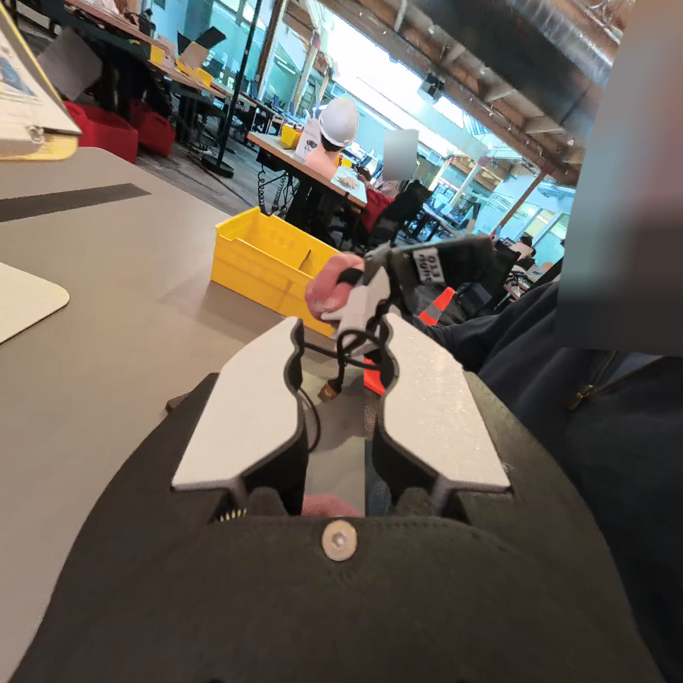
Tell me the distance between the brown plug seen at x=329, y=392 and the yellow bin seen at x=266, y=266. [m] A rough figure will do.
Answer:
0.3
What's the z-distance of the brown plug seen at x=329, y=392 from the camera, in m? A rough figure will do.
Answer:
0.3
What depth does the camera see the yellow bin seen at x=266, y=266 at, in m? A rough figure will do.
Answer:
0.5
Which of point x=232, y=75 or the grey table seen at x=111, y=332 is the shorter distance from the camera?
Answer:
grey table seen at x=111, y=332
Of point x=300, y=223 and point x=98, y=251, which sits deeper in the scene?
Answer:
point x=300, y=223
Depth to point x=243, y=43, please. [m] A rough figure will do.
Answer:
4.7
